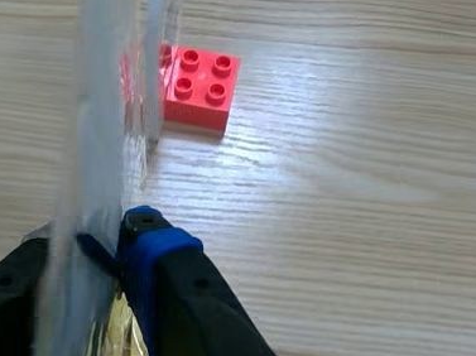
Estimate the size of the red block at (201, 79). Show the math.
Actual size ≈ 3.7 cm
Opposite edges: (192, 125), (207, 52)
Apparent size = √((207 - 192)² + (125 - 52)²) = 75 px
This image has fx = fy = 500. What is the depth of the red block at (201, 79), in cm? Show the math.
Distance = focal length × actual size / apparent size = 500 × 3.7 / 75 = 24.7 cm
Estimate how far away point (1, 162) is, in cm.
25.5
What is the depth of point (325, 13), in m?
0.284
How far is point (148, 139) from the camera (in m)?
0.256
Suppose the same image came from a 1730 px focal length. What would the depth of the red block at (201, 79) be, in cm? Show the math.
Distance = focal length × actual size / apparent size = 1730 × 3.7 / 75 = 85.3 cm
